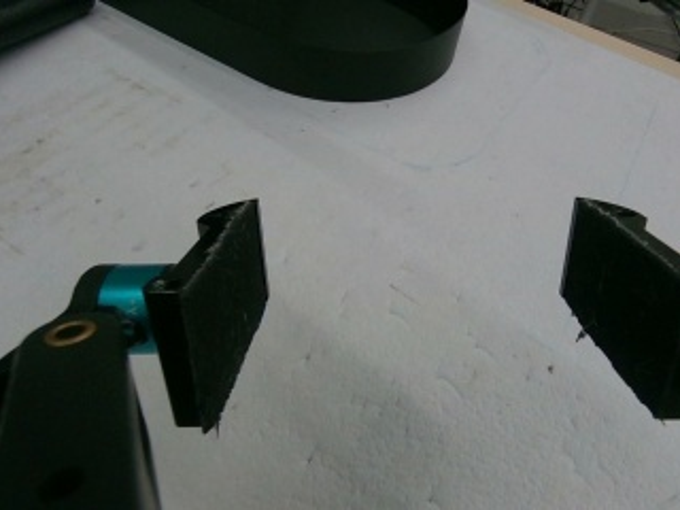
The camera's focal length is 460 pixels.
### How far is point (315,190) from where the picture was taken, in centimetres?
20.9 centimetres

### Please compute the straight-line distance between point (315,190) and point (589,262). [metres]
0.131 metres

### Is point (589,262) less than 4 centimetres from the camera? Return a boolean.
false

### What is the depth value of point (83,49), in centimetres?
26.5 centimetres

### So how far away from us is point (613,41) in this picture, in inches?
13.0 inches

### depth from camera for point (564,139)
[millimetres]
244 millimetres

